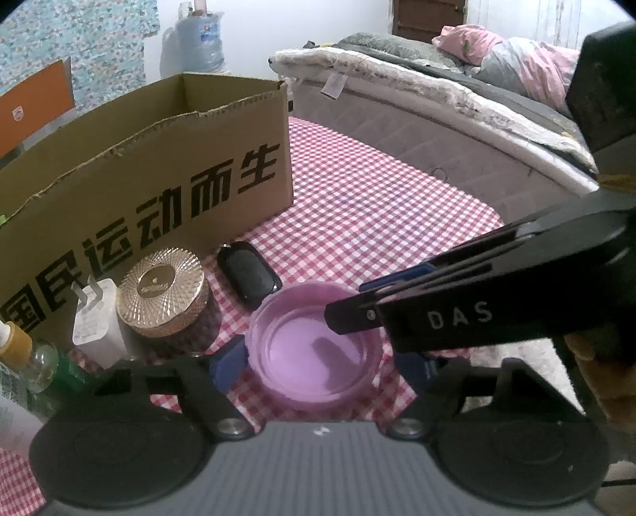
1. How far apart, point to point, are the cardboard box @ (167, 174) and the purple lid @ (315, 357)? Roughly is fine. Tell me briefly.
Roughly 135 mm.
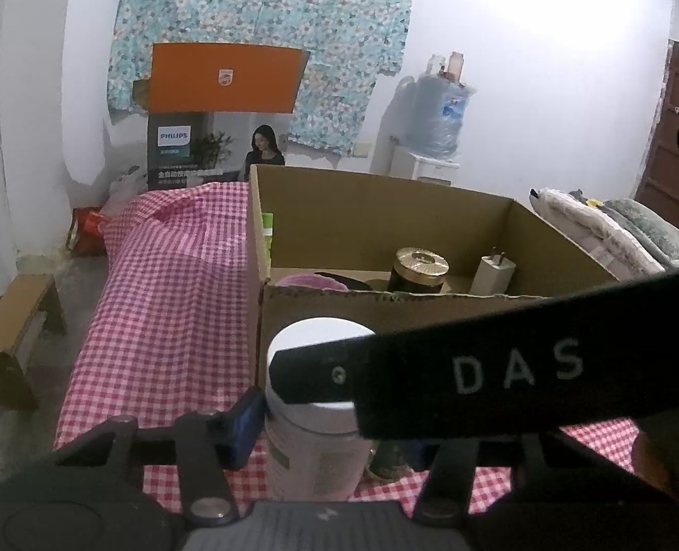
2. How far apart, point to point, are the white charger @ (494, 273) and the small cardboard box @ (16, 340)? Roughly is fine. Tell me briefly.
Roughly 872 mm.
